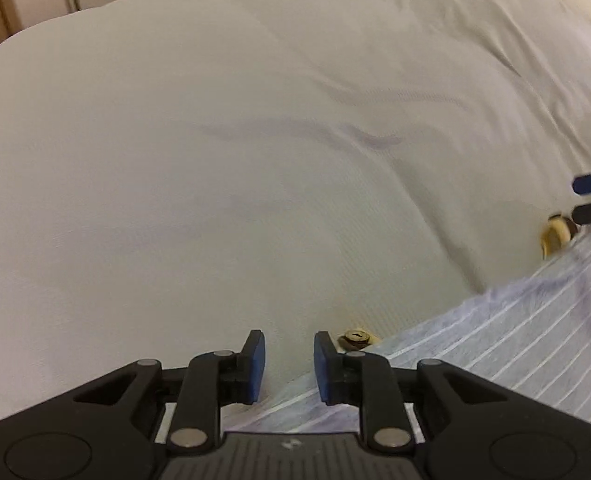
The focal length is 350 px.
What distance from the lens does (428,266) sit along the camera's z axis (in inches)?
8.83

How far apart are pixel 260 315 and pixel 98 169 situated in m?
0.180

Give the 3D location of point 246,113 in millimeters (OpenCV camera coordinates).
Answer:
(-41, -106, 277)

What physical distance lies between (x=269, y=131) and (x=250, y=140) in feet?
0.059

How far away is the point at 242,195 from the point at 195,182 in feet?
0.123

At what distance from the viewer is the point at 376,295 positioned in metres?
0.210

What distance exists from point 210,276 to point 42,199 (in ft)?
0.542

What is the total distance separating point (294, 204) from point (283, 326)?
0.087 m

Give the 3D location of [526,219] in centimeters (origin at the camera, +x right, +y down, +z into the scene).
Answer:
(19.9, -2.1, 25.4)

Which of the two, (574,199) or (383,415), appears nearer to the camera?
(383,415)

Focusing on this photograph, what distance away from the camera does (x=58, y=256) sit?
20.8cm

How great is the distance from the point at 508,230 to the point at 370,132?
14.1cm

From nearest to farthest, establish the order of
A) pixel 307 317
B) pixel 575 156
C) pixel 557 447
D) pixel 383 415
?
1. pixel 557 447
2. pixel 383 415
3. pixel 307 317
4. pixel 575 156

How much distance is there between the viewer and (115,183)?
243 millimetres

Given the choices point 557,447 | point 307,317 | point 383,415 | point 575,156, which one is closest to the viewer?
point 557,447

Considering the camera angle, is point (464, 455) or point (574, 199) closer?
point (464, 455)

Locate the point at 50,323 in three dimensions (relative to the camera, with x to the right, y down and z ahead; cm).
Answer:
(-16.0, 5.1, 18.1)

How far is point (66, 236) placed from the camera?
0.709 feet

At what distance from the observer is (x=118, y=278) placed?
203 mm

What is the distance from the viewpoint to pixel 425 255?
0.752 ft

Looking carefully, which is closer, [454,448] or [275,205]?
[454,448]

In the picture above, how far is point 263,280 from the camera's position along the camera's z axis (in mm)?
210

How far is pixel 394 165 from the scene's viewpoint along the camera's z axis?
26.9 cm
